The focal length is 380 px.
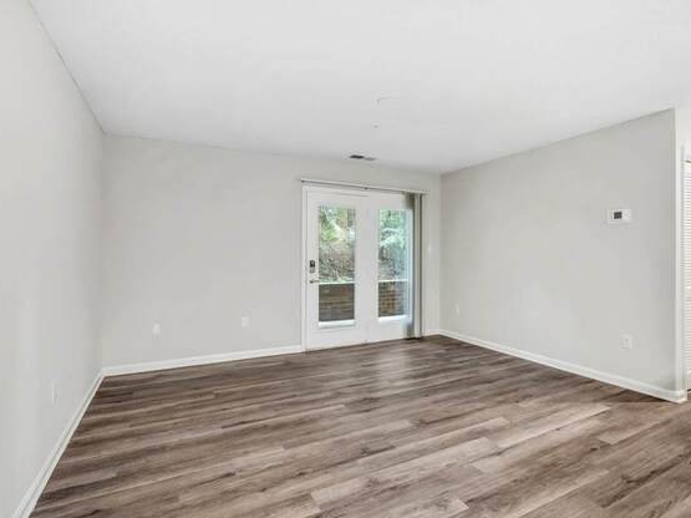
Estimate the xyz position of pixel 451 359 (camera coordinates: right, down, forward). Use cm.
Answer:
(123, 117, 440)

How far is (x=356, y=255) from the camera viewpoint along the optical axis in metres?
5.10

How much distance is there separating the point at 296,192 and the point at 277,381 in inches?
89.5

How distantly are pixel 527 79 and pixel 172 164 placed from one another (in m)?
3.48

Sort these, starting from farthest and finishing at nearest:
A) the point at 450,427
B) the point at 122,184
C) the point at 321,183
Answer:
the point at 321,183, the point at 122,184, the point at 450,427

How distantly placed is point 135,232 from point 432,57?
3315 millimetres

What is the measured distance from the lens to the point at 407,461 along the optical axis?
2229 millimetres

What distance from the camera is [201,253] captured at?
13.9ft

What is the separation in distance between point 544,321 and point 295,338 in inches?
114

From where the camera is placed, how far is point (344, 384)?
3.58m

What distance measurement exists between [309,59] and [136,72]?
1202mm

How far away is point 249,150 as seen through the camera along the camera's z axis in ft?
14.5

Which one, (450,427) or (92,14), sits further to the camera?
(450,427)

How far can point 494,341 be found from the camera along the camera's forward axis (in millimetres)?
4817

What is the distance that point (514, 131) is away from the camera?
3.72 metres

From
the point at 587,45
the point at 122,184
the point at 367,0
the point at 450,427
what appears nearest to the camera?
the point at 367,0

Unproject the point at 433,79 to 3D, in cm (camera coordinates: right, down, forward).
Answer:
(62, -125, 264)

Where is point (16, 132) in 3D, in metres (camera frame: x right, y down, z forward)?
(-1.44, -0.55, 1.67)

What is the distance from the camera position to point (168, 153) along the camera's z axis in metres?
4.10

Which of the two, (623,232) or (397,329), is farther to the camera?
(397,329)

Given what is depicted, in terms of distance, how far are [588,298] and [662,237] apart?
860 mm

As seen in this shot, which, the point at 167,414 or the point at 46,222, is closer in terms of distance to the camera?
the point at 46,222

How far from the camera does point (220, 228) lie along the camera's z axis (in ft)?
14.2
